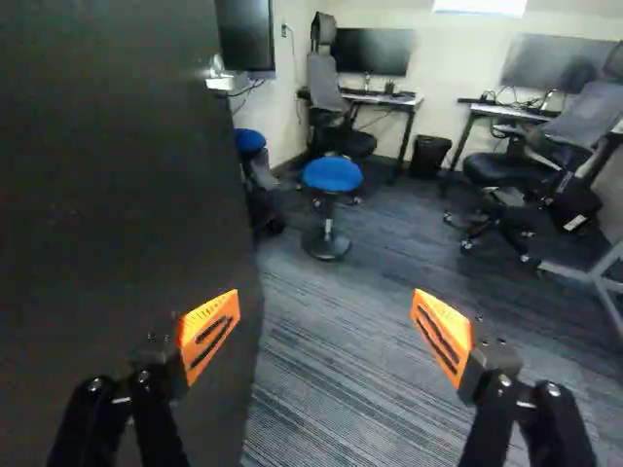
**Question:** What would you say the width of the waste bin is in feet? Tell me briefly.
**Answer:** About 1.1 feet.

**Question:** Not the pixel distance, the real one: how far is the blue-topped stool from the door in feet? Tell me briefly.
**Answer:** Roughly 3.4 feet in a straight line.

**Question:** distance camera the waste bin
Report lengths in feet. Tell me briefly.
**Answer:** Around 8.1 feet.

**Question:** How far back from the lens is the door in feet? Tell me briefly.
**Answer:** Maybe 1.0 feet.

